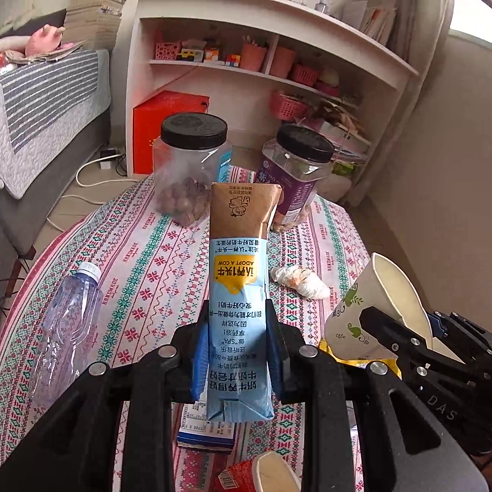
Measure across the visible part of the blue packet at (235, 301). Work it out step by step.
Real span: about 2.4 cm
Opposite edges: (209, 301), (265, 303)
Apparent span = sqrt((265 - 209)^2 + (303 - 301)^2) = 56 px
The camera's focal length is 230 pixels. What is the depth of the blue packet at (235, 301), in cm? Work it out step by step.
Depth = focal length * real span / apparent span = 230 * 2.4 / 56 = 9.9 cm
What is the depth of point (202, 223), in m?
0.386
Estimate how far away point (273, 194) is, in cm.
10.6
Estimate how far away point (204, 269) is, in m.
0.327
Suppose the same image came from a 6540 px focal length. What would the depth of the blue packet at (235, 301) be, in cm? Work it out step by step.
Depth = focal length * real span / apparent span = 6540 * 2.4 / 56 = 280.3 cm
